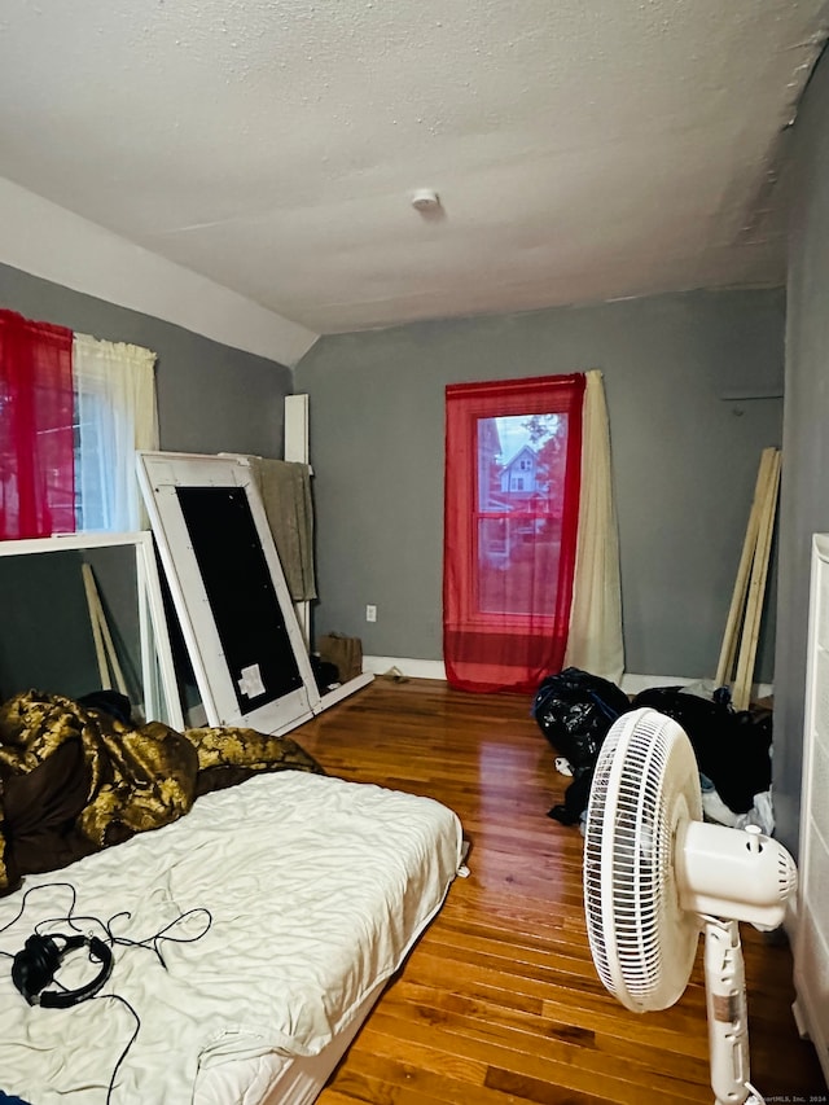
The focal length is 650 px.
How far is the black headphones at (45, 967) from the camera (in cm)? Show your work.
Endpoints: (11, 970), (113, 970)
Actual size ≈ 21.3 cm
Size in pixels = 113 - 11 = 102 px
Depth = focal length * actual size / size in pixels = 650 * 21.3 / 102 = 135.7 cm
